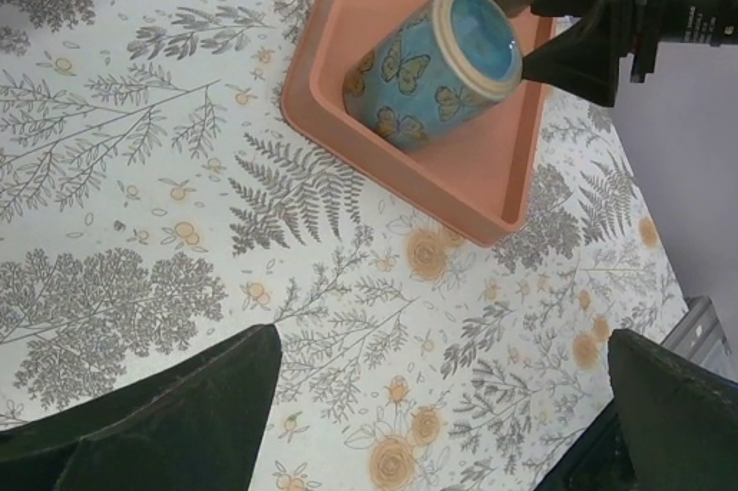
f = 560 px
[request] Find the depth of the blue butterfly cup near (450,65).
[reply] ~0.358 metres
[request] Longest side of the blue butterfly cup near (450,65) — how long?
[reply] ~0.125 metres
[request] Is the blue butterfly cup near (450,65) more than 0.17 metres wide, edge to edge?
[reply] no
